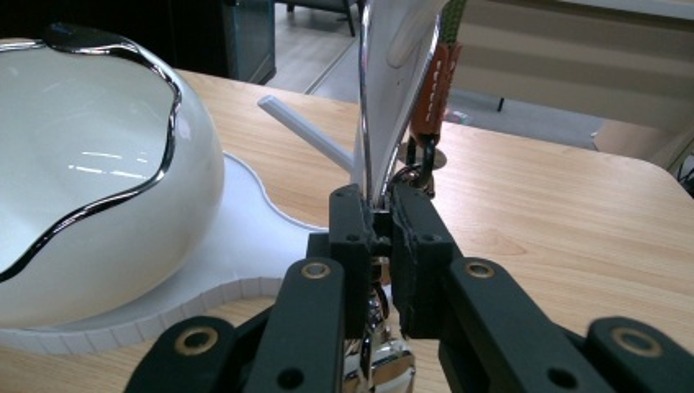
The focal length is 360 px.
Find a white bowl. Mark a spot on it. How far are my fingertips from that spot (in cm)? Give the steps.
Where the fingertips would meet: at (374, 217), depth ≈ 11.2 cm
White bowl: at (112, 164), depth ≈ 19.5 cm
Forward = object depth − fingertip depth = 19.5 − 11.2 = 8.3 cm
Right of the fingertips ≈ -13.8 cm
Down from the fingertips ≈ -2.4 cm
Straight-line distance = √(forward² + right² + down²) = √(8.3² + (-13.8)² + (-2.4)²) = 16.3 cm
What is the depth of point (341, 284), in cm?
6.7
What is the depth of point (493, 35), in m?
1.31
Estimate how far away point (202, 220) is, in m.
0.16
